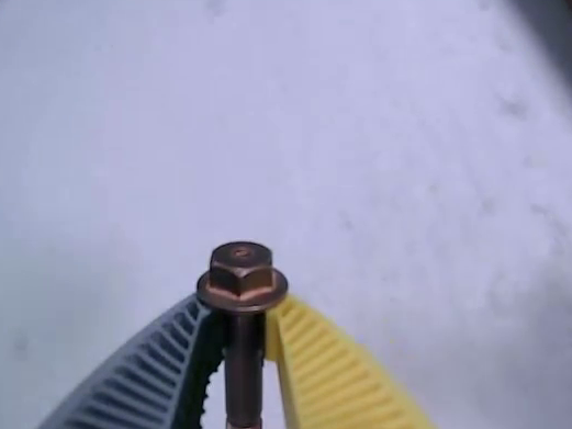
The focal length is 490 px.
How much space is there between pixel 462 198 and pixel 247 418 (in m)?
0.194

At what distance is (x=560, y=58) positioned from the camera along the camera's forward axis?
0.893 feet

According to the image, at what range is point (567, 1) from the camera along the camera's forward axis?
26.9 cm

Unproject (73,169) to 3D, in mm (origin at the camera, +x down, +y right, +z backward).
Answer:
(-28, -134, -309)

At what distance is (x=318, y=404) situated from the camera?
90mm

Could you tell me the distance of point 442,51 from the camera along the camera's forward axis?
0.280 metres

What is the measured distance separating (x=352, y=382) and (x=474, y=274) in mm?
201

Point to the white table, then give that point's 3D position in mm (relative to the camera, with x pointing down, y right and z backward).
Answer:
(377,122), at (-52, 52, -284)

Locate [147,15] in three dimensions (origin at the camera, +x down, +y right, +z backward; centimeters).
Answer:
(-12.3, -8.6, -30.6)

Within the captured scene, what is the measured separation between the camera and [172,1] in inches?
11.98

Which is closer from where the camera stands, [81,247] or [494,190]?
[494,190]

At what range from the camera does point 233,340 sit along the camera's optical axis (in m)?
0.117

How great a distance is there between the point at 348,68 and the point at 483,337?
6.57 inches

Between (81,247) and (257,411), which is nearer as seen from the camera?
(257,411)

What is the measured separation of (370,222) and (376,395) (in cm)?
19.6

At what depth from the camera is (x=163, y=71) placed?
0.995 feet

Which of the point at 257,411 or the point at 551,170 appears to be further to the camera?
the point at 551,170

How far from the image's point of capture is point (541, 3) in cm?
27.4
